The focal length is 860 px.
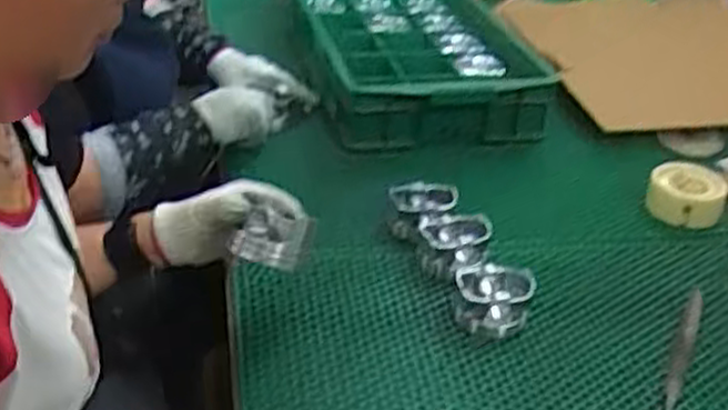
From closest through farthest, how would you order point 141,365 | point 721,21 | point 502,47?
point 141,365
point 502,47
point 721,21

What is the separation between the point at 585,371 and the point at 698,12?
101.3cm

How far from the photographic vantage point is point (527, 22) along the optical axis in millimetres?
1720

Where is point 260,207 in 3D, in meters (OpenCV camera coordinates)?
(-0.094, 0.002, 0.787)

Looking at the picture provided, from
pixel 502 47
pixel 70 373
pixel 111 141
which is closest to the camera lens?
pixel 70 373

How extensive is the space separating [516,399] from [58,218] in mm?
455

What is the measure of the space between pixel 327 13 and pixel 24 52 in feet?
3.170

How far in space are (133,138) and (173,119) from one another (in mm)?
67

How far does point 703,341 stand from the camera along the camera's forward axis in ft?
2.954

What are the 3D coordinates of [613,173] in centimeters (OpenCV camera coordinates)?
(34.3, -4.3, 118.2)

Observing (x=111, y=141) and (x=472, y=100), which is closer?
(x=111, y=141)

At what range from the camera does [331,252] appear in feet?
3.271

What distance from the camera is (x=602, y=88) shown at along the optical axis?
170.1cm

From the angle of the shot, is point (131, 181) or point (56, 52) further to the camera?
point (131, 181)

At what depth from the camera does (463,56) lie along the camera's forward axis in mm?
1350

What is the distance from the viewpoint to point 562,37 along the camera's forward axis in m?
1.700

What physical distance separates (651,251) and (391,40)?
570 mm

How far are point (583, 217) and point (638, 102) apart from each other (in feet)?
2.204

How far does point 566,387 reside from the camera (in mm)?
851

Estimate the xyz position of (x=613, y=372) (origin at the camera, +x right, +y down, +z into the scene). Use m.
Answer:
(0.253, 0.170, 0.869)

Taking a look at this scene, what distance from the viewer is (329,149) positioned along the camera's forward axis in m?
1.247

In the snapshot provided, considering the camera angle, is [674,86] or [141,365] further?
[674,86]

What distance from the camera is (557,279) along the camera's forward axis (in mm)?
982
